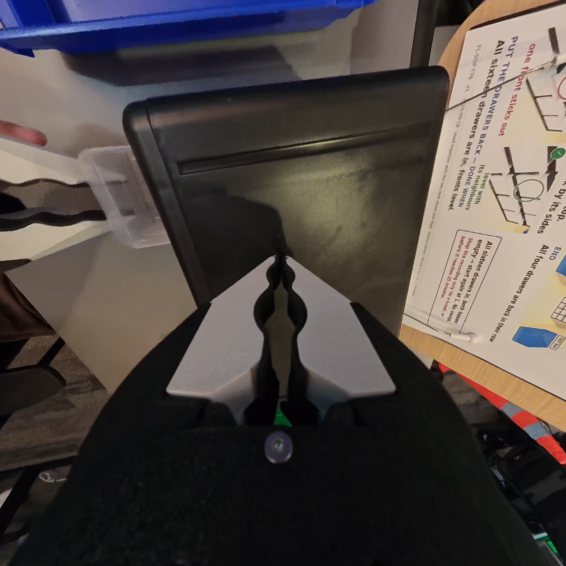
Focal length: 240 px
[INFO] the spot at pixel (233, 185) observed depth: 12.6 cm.
[INFO] viewer distance to the spot at pixel (413, 142): 13.1 cm.
[INFO] the spot at pixel (413, 142) ↔ the spot at pixel (554, 421) distance: 31.3 cm.
[INFO] the spot at pixel (524, 309) observed depth: 21.7 cm.
[INFO] extra depth of the spot at pixel (57, 272) over the spot at pixel (554, 421): 11.1 cm.
[INFO] camera depth of the spot at pixel (552, 123): 16.2 cm.
